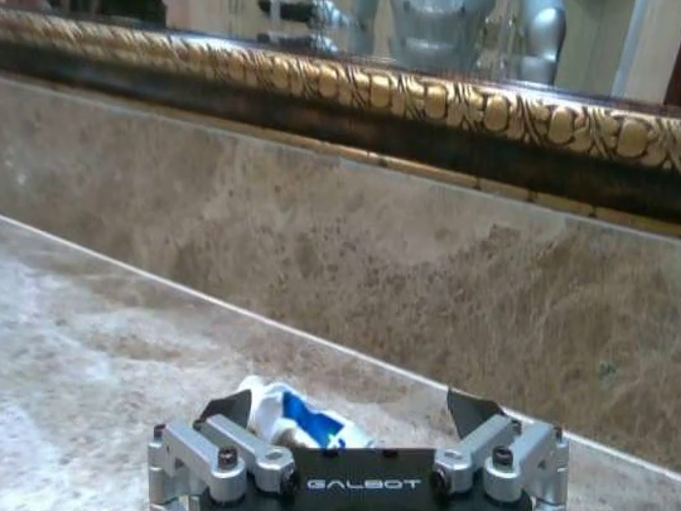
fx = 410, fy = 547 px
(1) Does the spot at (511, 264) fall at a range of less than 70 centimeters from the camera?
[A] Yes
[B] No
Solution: [A] Yes
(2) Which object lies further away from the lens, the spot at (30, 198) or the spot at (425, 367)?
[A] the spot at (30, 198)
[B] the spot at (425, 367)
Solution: [A] the spot at (30, 198)
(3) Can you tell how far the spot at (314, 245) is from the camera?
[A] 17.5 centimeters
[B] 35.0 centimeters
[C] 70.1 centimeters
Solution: [B] 35.0 centimeters
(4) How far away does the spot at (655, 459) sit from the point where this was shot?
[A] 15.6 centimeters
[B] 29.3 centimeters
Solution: [B] 29.3 centimeters
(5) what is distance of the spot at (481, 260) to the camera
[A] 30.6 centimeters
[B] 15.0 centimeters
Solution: [A] 30.6 centimeters
